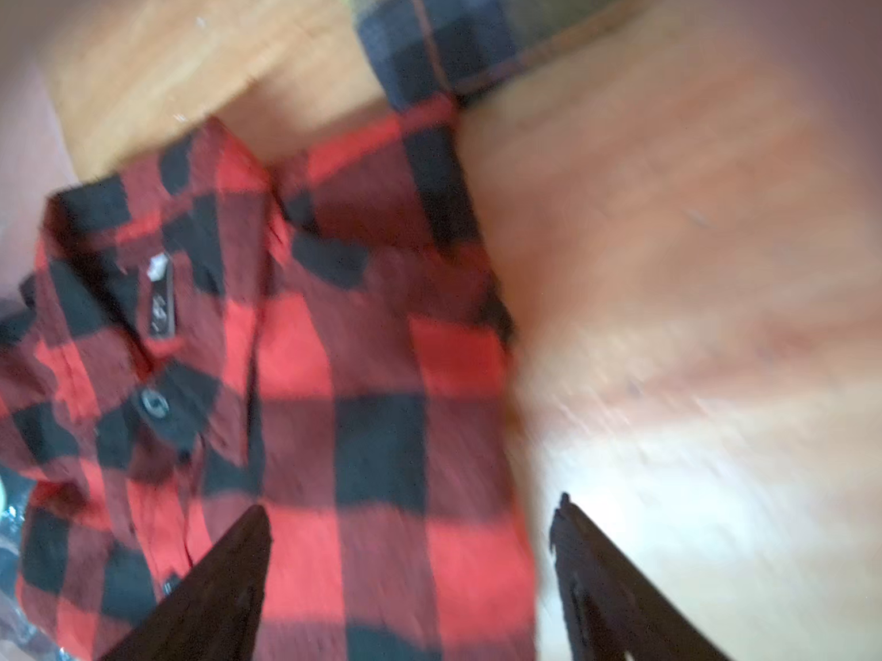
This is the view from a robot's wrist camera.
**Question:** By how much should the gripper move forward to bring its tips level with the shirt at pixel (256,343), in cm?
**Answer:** 6.9

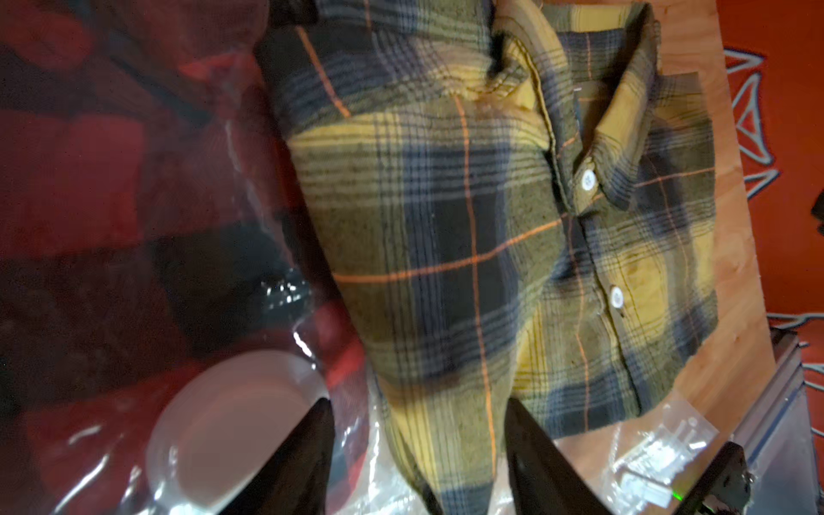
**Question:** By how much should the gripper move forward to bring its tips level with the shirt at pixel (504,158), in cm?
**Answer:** 6.4

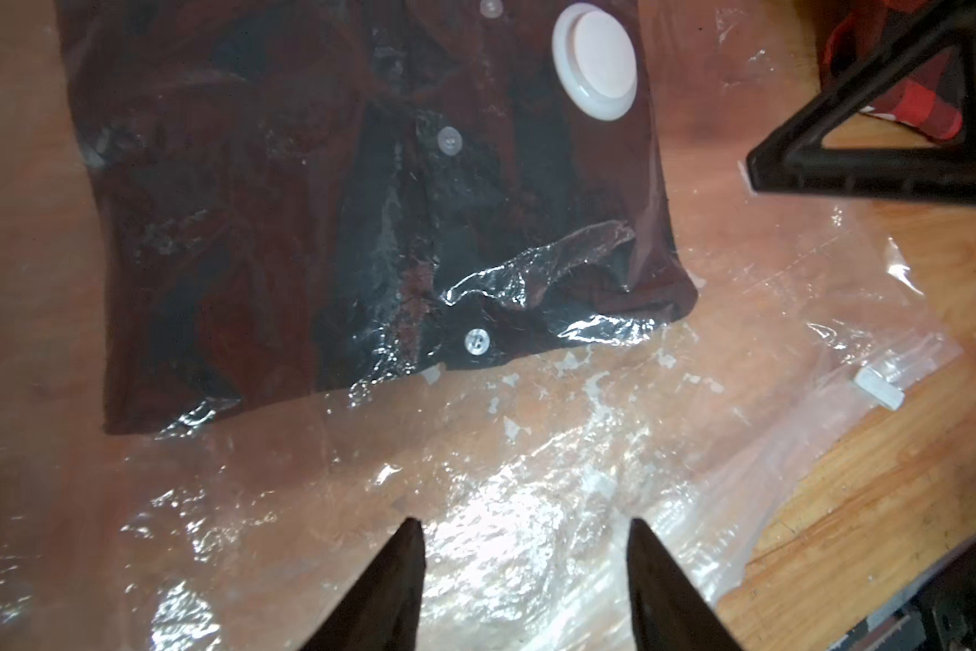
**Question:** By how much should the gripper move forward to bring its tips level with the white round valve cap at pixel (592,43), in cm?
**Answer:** 13.7

